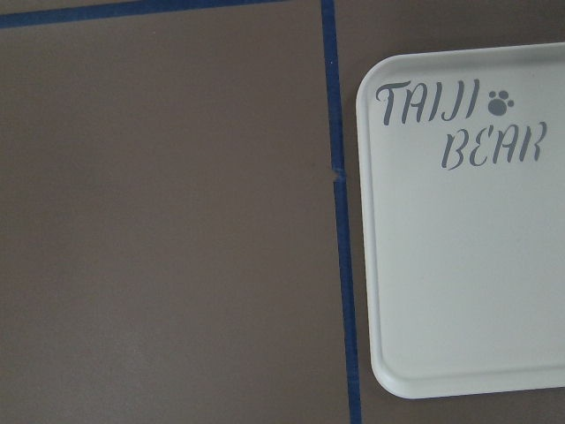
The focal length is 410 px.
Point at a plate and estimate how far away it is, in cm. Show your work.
Pixel: (469, 266)
Endpoints: (458, 51), (478, 393)
Size in the image = √((478 - 458)² + (393 - 51)²) = 343 px
Actual size ≈ 27.2 cm
Depth = focal length · actual size / size in the image = 410 · 27.2 / 343 = 32.5 cm
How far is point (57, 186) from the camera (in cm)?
32.3
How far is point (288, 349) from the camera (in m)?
0.339
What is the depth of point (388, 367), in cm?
33.6
